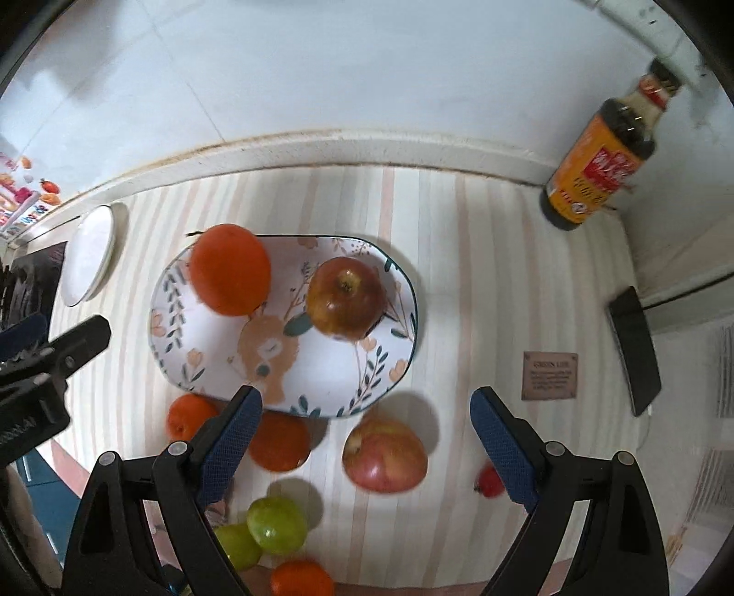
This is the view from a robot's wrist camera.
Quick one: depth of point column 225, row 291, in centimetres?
It's 20.0 cm away.

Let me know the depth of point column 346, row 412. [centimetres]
The camera is 21.5 cm from point column 346, row 412.

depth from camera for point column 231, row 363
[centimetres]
The camera is 24.7 cm from point column 231, row 363.

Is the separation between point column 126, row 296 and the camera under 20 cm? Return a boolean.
false

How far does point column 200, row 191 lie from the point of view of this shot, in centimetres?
About 30.4 cm.

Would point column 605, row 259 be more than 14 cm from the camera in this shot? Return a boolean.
true

